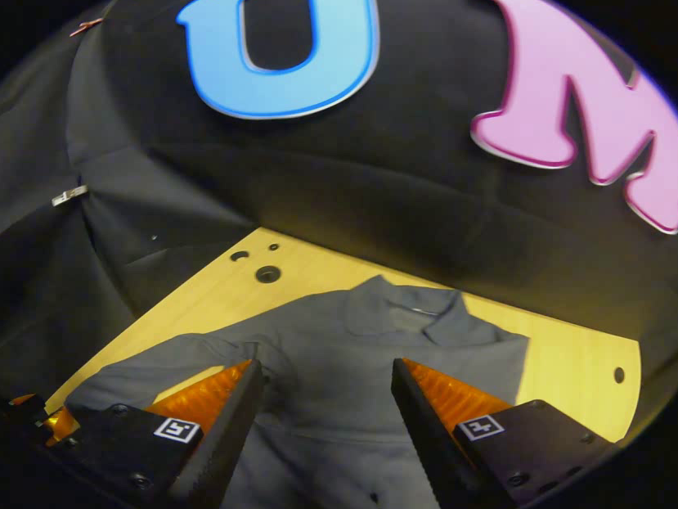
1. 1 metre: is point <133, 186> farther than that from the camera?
No
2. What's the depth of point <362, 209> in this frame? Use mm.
407 millimetres
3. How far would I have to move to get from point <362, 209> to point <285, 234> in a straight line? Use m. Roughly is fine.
0.28 metres
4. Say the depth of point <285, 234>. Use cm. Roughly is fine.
63 centimetres
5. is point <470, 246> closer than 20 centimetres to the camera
No
